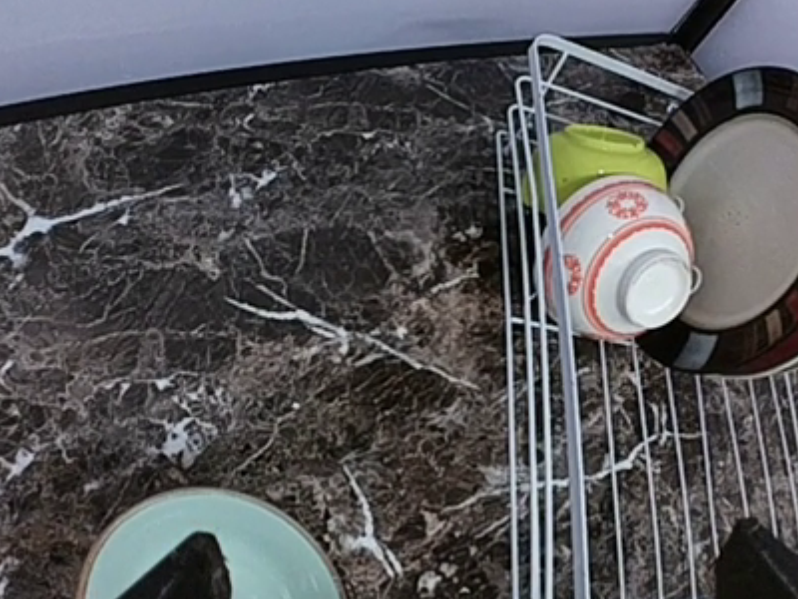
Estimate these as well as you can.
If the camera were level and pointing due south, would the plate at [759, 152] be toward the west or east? west
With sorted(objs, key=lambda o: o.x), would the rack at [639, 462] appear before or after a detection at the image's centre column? after
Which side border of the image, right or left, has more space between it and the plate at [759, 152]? left
